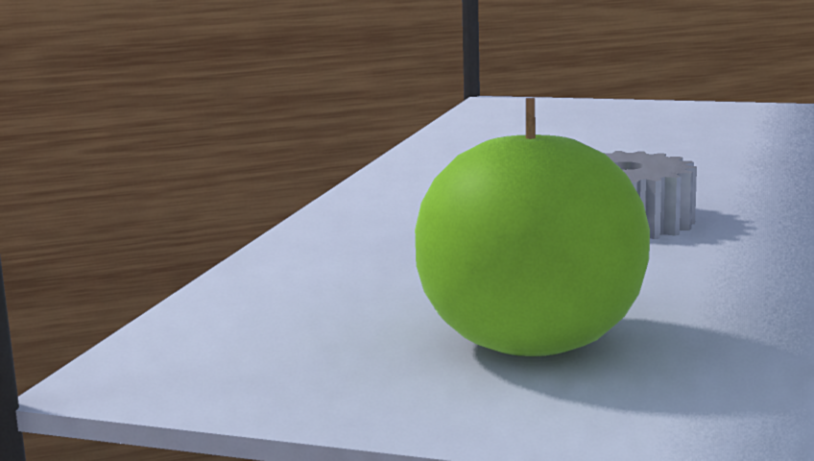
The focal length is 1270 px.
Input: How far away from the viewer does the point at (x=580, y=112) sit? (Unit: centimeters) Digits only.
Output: 65.2
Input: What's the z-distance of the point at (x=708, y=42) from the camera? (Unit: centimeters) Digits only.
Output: 95.4
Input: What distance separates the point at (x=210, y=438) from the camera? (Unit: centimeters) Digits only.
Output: 29.2
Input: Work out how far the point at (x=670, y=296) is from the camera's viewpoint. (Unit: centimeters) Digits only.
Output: 37.3
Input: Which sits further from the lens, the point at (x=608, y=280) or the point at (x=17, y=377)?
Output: point at (x=17, y=377)
